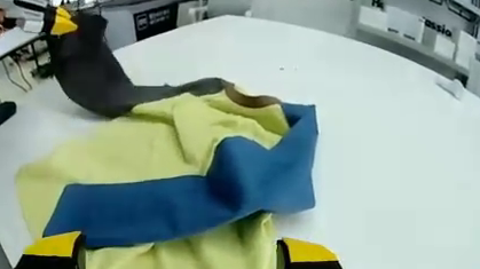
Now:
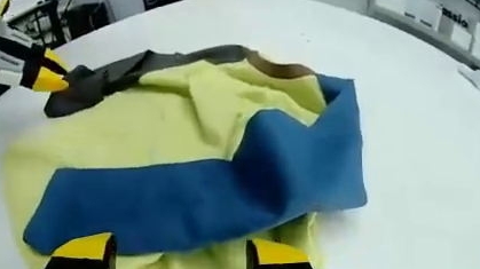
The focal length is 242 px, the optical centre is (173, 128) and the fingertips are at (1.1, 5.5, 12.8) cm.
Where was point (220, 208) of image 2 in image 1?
[194, 211]
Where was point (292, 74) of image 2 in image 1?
[261, 104]
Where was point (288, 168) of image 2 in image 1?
[243, 181]
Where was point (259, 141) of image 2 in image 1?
[224, 161]
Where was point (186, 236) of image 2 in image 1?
[168, 230]
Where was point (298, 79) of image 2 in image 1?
[265, 108]
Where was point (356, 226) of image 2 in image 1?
[309, 224]
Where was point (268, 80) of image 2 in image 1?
[240, 109]
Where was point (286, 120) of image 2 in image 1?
[248, 145]
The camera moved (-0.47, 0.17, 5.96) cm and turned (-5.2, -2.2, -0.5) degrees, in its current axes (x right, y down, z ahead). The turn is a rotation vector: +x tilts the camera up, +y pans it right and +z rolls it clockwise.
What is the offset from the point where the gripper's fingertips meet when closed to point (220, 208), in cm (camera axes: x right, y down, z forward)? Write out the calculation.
In image 1: (194, 211)
Lens distortion: small
Without the rotation = (194, 211) rotated by (5.2, 2.2, 0.5) degrees = (202, 188)
Parallax in y = 188 − 208 = -20 px
Pixels from centre = 188 − 128 = 60 px
Depth = (focal length × move down − pixels from centre × move ahead) / parallax = (242 × 0.17 − 60 × 5.96) / (-20) = (41.14 − 357.6) / (-20) = -316.46 / (-20) = 15.8 cm
Right of the camera ≈ 3.2 cm
Down from the camera ≈ 5.5 cm
Offset = (right, down, depth) − fingertips = (3.2, 5.5, 15.8) − (1.1, 5.5, 12.8) = (2.1, 0.0, 3.0) cm
Between the fingers? no
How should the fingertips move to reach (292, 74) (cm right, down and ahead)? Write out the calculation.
In image 1: (261, 104)
Lens distortion: too large to triangulate
Depth ≈ 26.1 cm
Right of the camera ≈ 14.3 cm
Down from the camera ≈ -6.4 cm
Offset = (right, down, depth) − fingertips = (14.3, -6.4, 26.1) − (1.1, 5.5, 12.8) = (13.2, -11.9, 13.3) cm
Between the fingers? no
